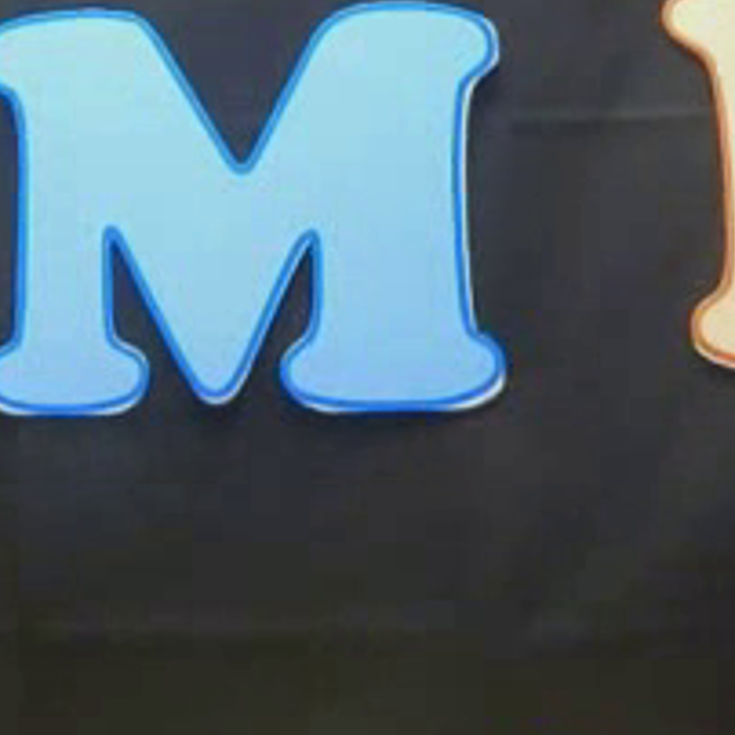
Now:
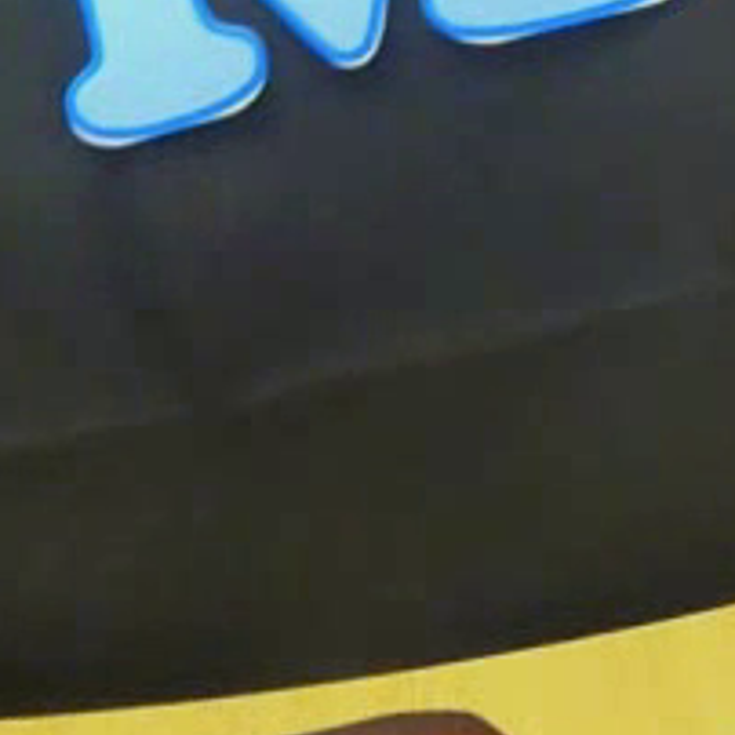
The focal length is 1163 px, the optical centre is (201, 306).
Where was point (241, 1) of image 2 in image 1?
[142, 329]
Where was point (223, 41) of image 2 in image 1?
[118, 356]
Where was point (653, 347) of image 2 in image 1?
[383, 658]
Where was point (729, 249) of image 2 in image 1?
[466, 595]
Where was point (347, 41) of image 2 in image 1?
[214, 382]
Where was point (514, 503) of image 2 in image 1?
out of view
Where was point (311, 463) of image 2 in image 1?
[85, 689]
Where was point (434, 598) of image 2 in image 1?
out of view
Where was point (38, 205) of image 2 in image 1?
out of view
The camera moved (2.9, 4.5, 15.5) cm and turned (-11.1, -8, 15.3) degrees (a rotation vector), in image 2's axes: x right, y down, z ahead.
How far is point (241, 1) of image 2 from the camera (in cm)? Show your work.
Match in image 1: (142, 329)
Lens distortion: too large to triangulate
Estimated depth ≈ 61.3 cm
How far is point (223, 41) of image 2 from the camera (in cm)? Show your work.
Match in image 1: (118, 356)
Lens distortion: too large to triangulate
Estimated depth ≈ 61.9 cm
